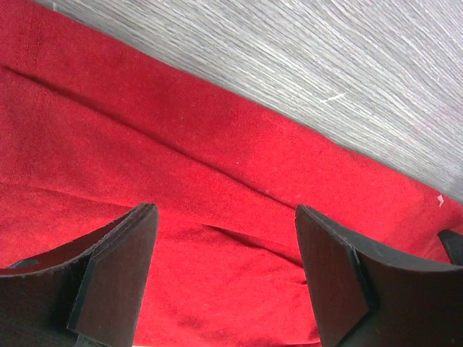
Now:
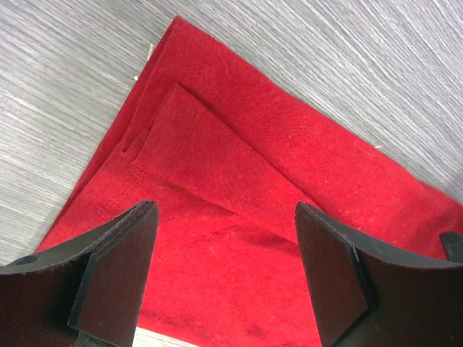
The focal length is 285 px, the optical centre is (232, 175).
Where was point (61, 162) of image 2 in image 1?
out of view
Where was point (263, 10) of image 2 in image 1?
out of view
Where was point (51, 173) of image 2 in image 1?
out of view
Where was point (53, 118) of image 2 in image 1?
out of view
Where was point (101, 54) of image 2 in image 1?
out of view
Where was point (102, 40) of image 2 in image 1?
out of view
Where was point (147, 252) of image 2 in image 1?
on the gripper
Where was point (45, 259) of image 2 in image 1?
on the gripper
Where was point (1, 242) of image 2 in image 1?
out of view
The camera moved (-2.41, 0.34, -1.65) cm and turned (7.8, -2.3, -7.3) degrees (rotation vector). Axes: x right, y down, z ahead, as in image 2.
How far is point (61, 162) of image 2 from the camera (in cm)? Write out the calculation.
Same point in image 1: out of view, so can't triangulate
Depth ≈ 18.0 cm
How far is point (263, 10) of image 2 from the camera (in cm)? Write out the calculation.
Same point in image 1: out of view, so can't triangulate
Depth ≈ 18.4 cm
